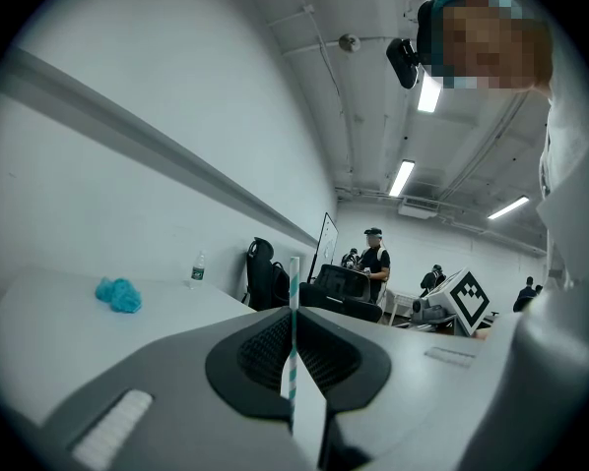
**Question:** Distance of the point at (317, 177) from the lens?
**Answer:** Roughly 2.58 m.

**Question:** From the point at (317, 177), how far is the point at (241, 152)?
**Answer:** Roughly 1.83 m.

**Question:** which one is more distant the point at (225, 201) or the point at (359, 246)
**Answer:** The point at (359, 246).

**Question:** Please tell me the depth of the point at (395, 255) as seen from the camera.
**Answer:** Roughly 3.80 m.

